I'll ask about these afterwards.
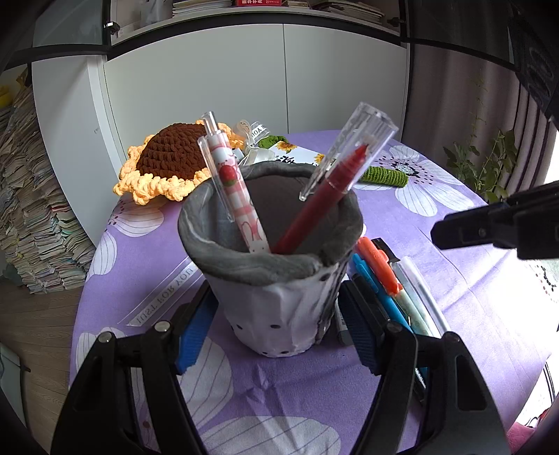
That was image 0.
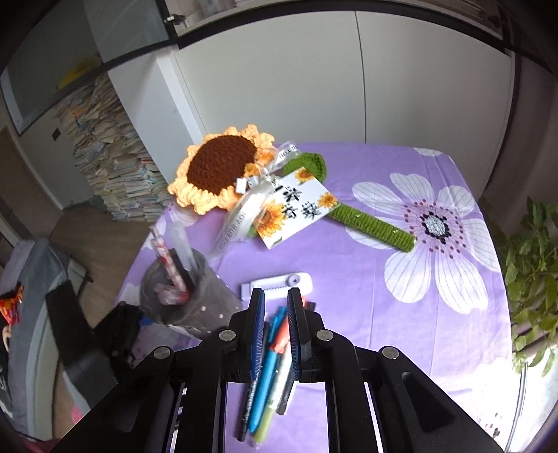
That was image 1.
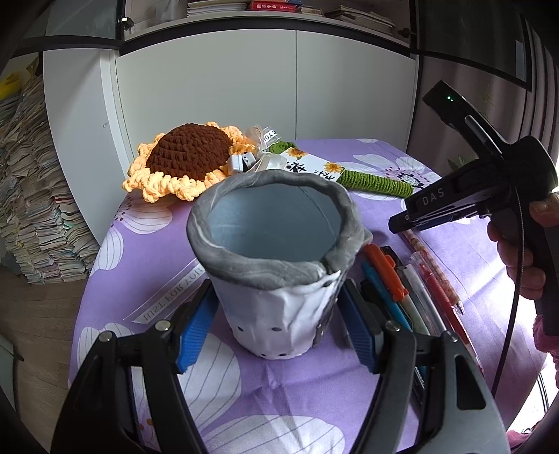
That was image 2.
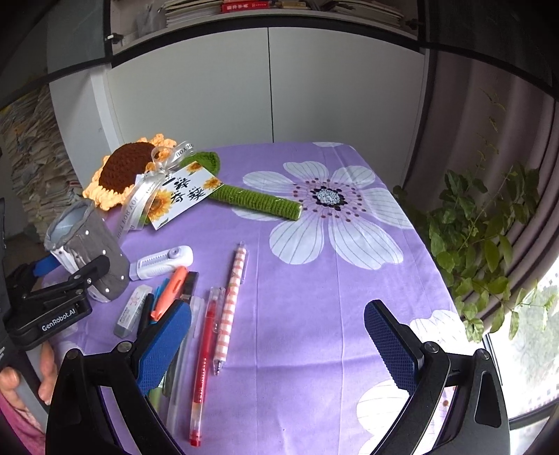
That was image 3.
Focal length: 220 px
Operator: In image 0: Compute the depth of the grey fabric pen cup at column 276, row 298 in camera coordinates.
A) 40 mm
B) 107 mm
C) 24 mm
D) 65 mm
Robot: D
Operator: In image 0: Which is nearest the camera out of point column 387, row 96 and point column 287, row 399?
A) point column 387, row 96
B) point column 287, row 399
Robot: B
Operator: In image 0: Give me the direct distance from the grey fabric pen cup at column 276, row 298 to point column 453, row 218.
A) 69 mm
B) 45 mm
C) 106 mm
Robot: C
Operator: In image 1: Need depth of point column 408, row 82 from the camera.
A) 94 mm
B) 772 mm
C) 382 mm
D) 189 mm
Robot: C
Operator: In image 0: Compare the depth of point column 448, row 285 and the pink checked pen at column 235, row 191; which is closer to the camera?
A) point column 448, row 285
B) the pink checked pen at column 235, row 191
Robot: B
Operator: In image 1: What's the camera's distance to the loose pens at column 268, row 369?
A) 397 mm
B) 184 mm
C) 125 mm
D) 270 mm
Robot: B
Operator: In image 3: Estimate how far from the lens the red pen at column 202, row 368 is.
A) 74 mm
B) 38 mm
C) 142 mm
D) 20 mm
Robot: C
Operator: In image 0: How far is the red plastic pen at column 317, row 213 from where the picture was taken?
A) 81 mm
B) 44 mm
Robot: A
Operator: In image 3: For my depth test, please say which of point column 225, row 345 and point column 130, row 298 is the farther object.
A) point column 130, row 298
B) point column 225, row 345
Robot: A
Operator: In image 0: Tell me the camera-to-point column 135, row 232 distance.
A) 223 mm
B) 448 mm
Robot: A
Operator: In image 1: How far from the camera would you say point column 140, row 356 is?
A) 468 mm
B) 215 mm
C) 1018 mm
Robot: B
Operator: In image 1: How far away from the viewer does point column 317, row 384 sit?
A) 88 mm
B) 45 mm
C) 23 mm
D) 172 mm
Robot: D
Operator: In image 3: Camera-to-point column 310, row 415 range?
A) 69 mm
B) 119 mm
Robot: B
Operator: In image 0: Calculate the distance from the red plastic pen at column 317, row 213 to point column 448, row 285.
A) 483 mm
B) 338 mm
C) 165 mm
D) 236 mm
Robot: C
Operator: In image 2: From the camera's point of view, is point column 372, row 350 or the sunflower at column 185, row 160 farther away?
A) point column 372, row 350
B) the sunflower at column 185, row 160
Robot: B
